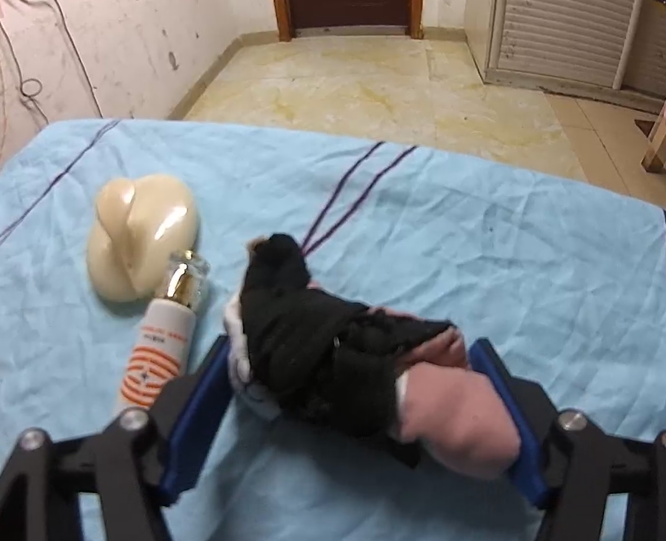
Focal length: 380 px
The depth of the surface at [588, 66] is 137.6 cm.
Looking at the surface at [363, 311] and the surface at [59, 290], the camera sits closer to the surface at [363, 311].
Between the surface at [603, 165] and the surface at [165, 471], the distance is 167.7 cm.
Of the surface at [246, 39] and the surface at [165, 471], the one with the larger depth is the surface at [246, 39].
The camera sees the surface at [78, 301] at a depth of 15.2 cm.
The scene depth at the surface at [603, 165] is 122.1 cm.
